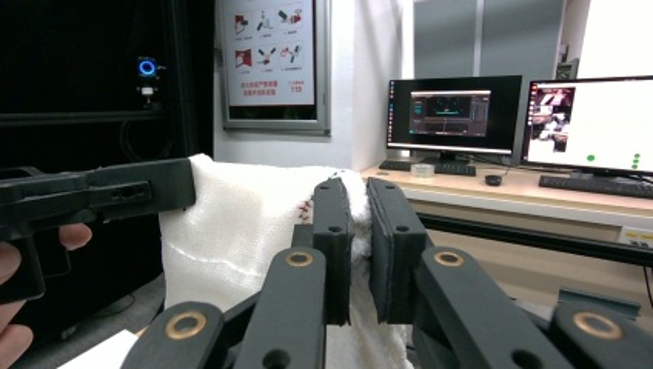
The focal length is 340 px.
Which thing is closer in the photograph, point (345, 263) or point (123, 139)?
point (345, 263)

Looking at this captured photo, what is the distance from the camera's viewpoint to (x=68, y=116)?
3.882 ft

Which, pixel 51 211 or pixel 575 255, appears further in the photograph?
pixel 575 255

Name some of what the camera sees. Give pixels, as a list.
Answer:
- cloth [239, 223]

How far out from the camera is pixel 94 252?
1502 mm

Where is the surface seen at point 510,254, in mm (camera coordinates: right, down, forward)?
(696, 266, 1255)

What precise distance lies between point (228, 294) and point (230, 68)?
169.5cm

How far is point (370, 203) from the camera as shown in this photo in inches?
4.11

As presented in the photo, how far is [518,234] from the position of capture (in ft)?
2.988

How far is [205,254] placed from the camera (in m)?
0.162

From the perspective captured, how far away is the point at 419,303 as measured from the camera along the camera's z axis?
76mm

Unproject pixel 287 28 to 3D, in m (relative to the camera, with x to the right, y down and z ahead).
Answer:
(-0.169, -0.683, 1.460)

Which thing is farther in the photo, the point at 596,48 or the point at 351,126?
the point at 596,48

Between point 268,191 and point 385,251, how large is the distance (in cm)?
7.3

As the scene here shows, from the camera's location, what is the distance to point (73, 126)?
4.145 feet

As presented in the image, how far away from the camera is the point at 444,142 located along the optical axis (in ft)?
5.456

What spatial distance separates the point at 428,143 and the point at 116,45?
146.6cm

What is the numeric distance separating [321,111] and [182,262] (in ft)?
4.401
